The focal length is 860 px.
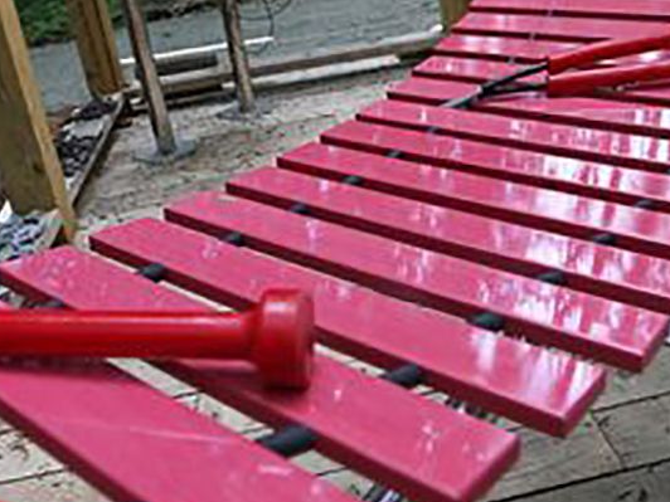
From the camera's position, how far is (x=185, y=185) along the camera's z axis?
9.54ft

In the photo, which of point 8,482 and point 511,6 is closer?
point 8,482

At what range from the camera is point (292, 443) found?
82 centimetres

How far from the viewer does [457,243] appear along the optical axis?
1.18 metres

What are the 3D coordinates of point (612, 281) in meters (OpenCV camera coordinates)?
(0.34, 0.04, 1.04)

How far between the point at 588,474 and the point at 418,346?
0.67 metres

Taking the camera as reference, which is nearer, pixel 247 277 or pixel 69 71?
pixel 247 277

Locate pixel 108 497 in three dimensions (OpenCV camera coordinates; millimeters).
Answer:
(-200, 219, 795)

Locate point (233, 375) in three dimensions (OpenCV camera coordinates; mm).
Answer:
(-105, 129, 918)

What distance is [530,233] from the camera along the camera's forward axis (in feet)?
3.89

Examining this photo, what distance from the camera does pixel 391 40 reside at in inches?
152

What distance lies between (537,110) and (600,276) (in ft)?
2.20

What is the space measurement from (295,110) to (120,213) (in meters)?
1.01

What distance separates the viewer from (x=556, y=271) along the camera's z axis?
3.55 ft

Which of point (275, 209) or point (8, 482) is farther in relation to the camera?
point (8, 482)

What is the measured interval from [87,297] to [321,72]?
2.87 m

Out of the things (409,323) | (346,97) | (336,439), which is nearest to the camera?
(336,439)

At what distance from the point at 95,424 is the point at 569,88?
46.4 inches

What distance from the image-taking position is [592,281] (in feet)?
3.43

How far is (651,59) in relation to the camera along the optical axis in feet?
5.58

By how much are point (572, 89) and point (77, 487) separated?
3.96ft

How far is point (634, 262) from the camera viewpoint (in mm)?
1075

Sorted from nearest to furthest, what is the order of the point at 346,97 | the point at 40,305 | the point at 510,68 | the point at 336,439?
the point at 336,439
the point at 40,305
the point at 510,68
the point at 346,97
